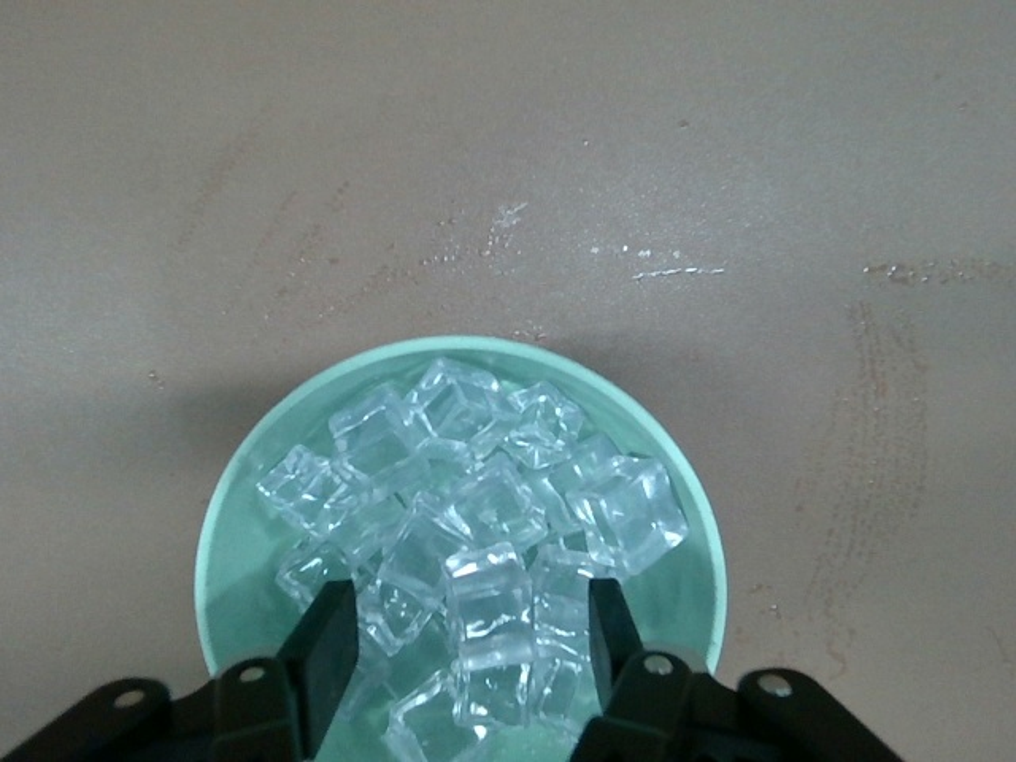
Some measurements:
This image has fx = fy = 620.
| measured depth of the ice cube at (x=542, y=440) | 16 cm |
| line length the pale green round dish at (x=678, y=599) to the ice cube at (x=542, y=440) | 5 cm |
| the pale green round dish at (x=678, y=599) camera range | 16 cm |
